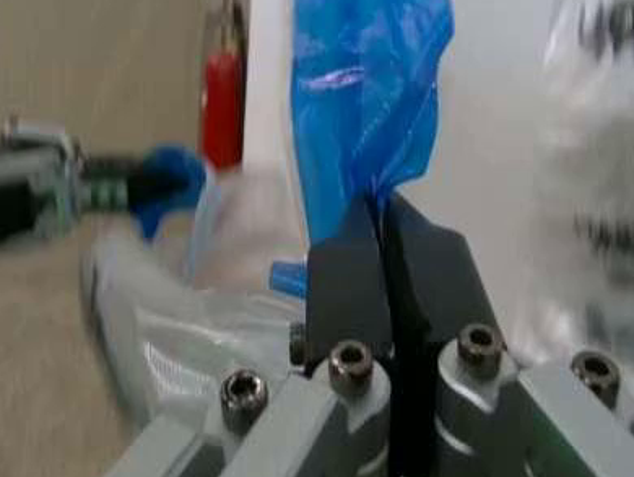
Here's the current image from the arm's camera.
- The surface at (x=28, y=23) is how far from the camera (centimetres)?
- Roughly 198.8 centimetres from the viewpoint.
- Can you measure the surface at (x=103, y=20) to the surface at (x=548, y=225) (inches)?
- It comes to 80.7 inches.
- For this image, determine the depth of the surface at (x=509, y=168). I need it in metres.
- It's roughly 0.562 metres from the lens.
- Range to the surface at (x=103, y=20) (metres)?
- That's 2.117 metres.
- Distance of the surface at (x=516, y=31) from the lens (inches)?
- It's about 21.6 inches away.
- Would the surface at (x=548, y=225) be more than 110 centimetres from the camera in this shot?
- No
